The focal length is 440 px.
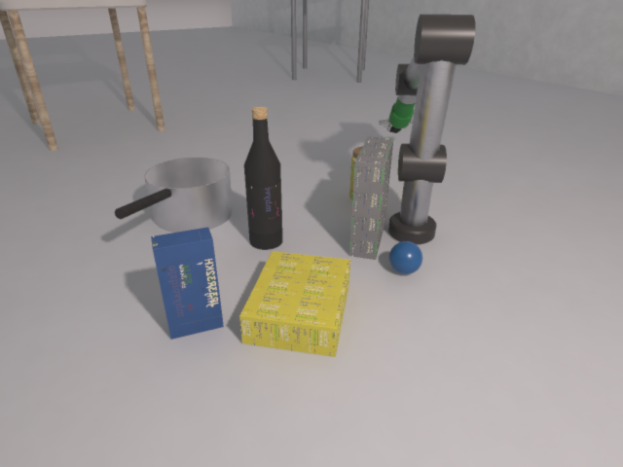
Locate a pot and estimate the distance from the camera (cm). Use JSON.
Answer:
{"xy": [186, 200], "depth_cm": 99.3}

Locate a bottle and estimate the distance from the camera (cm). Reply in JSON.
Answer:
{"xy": [263, 187], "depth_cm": 89.9}

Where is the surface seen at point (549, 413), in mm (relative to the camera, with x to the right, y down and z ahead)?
(331, 251, 613)

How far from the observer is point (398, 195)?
1227 mm

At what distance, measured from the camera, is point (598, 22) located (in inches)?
89.97

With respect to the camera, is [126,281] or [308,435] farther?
[126,281]

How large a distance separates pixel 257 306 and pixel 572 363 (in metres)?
0.507

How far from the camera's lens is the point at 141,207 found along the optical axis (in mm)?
878

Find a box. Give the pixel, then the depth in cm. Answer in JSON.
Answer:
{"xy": [188, 281], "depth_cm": 69.0}

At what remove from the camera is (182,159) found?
1141 millimetres

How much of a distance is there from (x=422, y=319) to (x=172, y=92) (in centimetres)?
196.1

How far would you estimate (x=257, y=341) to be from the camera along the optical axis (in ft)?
2.349

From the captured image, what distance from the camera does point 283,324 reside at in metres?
0.686

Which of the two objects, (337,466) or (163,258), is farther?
(163,258)

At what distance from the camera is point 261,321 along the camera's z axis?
2.270 feet

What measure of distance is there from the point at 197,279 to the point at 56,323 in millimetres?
283

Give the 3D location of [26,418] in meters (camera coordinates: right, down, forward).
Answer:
(-0.388, 0.253, 0.600)

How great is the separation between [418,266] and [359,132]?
963 mm

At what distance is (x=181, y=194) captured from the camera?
0.983m

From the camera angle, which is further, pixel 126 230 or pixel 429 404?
pixel 126 230
